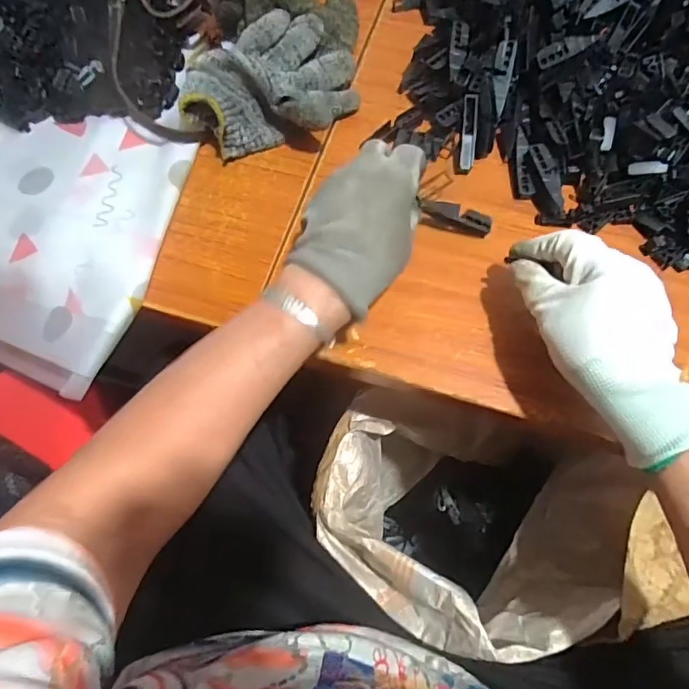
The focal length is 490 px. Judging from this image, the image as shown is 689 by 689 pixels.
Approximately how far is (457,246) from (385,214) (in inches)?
4.87

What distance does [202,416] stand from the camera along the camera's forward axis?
29.1 cm

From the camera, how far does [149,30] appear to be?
0.47 meters

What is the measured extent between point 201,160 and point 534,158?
298 millimetres

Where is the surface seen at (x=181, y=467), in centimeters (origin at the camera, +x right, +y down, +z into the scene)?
(-9.5, 7.2, 28.6)

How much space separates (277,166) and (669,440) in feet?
1.21

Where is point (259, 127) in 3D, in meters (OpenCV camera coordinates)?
(-0.078, -0.199, 0.449)

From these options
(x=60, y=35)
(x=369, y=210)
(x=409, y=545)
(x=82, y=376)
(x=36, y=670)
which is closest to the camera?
(x=36, y=670)

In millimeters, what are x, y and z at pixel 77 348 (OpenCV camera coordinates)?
(-214, 3, 392)

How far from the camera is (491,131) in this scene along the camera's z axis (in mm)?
436

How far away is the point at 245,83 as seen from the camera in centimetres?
44.4

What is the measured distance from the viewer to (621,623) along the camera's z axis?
1.332 ft

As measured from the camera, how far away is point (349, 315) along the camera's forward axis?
0.33 meters

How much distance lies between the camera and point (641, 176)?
1.360 feet

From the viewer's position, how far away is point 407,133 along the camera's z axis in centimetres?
44.1

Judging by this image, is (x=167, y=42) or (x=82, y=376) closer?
(x=82, y=376)

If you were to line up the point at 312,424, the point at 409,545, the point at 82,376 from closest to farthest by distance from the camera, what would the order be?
the point at 82,376
the point at 312,424
the point at 409,545

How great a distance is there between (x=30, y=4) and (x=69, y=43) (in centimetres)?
9.8

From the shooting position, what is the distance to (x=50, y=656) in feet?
0.61

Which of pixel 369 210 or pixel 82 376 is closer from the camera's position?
pixel 369 210

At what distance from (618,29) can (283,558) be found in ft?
1.95

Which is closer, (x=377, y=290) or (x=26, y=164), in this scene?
(x=377, y=290)

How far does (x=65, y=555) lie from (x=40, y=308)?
0.25 meters
